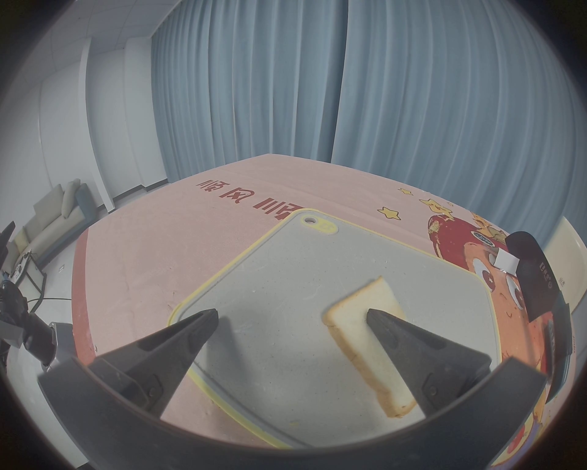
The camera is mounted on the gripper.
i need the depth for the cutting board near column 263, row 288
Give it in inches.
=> 4.4
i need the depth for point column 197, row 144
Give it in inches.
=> 57.7
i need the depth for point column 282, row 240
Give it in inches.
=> 6.1
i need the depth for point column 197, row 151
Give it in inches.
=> 59.8
